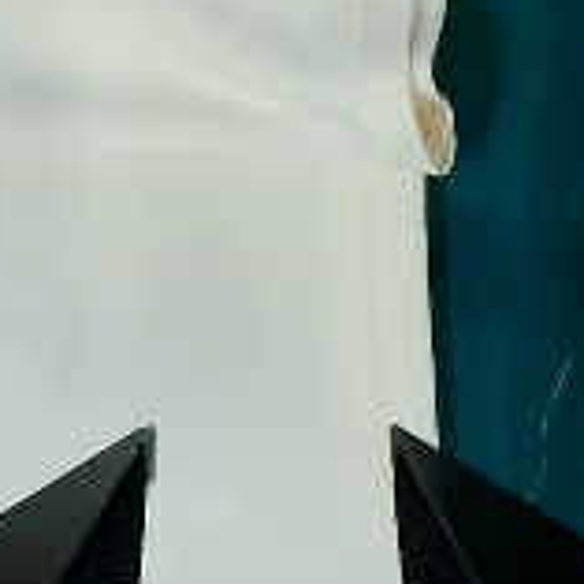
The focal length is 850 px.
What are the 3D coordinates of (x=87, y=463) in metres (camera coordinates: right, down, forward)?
(-0.036, 0.030, 0.146)

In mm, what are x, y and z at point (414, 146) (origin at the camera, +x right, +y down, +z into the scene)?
(39, -46, 276)

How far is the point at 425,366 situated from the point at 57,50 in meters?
0.169

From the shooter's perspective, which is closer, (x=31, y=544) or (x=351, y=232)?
(x=31, y=544)

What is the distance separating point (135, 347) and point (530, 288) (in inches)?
5.56

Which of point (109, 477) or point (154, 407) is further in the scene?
point (154, 407)

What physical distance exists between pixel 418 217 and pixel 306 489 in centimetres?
10.8

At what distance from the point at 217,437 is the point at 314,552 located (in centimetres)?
5.7

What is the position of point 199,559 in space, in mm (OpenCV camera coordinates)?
(-37, 106, 331)

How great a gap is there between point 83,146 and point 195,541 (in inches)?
6.18

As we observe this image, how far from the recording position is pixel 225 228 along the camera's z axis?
0.977 feet

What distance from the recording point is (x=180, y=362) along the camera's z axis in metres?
0.313

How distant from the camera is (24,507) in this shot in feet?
0.412

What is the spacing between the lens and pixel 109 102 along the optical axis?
298 millimetres

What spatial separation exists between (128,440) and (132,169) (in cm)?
16.4

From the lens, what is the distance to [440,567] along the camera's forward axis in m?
0.141

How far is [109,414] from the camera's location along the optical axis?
0.327 meters

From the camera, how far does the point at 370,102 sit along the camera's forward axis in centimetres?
27.6

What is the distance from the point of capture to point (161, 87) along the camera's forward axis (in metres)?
0.292

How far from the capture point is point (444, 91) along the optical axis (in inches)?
10.67
